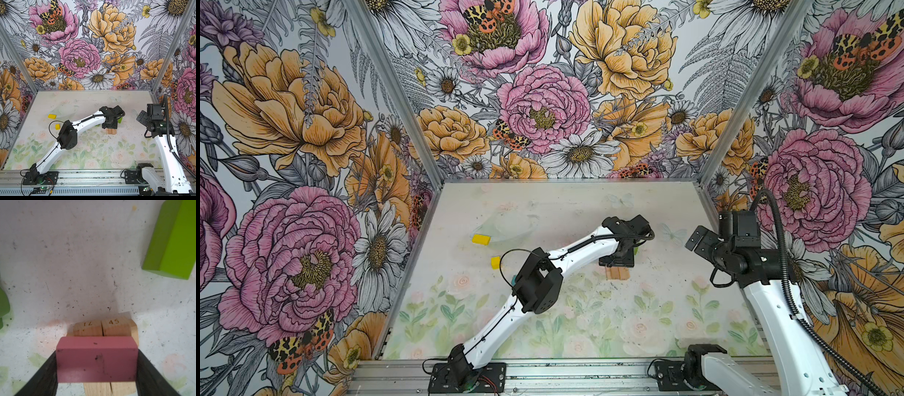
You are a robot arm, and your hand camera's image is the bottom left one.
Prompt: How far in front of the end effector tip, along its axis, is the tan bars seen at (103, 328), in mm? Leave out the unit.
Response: 13

